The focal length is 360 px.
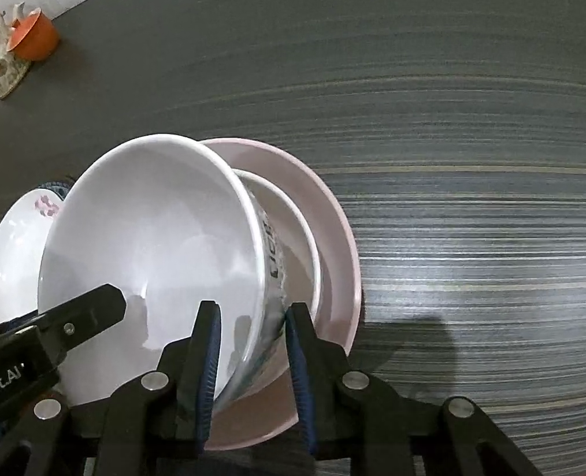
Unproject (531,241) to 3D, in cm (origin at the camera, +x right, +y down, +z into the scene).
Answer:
(14.6, 0.4, 18.1)

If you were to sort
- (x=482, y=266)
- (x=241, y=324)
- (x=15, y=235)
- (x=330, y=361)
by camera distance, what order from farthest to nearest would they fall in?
1. (x=15, y=235)
2. (x=482, y=266)
3. (x=241, y=324)
4. (x=330, y=361)

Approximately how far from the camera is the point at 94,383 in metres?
0.141

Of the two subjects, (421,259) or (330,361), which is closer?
(330,361)

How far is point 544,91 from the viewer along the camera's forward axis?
0.643ft

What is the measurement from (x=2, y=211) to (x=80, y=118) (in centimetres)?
16.8

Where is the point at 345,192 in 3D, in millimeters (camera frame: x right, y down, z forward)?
(33, -29, 223)

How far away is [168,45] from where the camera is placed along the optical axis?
1.030 ft

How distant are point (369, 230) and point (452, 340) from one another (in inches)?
3.25

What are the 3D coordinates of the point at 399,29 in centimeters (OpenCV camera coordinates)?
(9.0, -16.5, 24.2)

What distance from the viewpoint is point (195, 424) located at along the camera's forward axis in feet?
0.217

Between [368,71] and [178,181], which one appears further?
[368,71]

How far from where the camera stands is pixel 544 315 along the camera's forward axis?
0.168 meters

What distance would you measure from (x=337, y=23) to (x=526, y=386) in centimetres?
30.0

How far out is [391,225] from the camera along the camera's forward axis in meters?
0.209

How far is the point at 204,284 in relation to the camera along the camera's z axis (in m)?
0.169

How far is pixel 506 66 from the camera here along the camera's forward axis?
8.23 inches

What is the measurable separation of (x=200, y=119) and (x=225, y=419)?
22.4 cm

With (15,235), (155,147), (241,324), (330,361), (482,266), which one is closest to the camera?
(330,361)

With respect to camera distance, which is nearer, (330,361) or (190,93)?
(330,361)

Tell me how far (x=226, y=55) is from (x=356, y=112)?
13.8cm

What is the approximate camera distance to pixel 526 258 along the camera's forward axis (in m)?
0.180

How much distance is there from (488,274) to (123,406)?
7.60 inches
